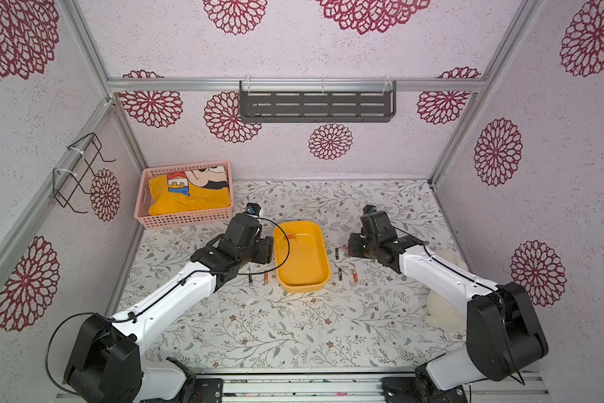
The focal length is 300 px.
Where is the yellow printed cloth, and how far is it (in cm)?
(206, 186), 113.1 cm
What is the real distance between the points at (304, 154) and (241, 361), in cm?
76.7
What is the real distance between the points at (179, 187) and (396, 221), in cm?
81.4
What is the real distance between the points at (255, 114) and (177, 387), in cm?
83.5
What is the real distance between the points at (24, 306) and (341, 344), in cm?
77.5
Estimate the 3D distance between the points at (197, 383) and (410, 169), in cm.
109.0
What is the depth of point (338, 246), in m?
1.042
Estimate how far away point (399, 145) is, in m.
1.169
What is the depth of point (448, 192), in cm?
123.2
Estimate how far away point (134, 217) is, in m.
1.024
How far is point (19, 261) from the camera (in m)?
0.654
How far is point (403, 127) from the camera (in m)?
1.108
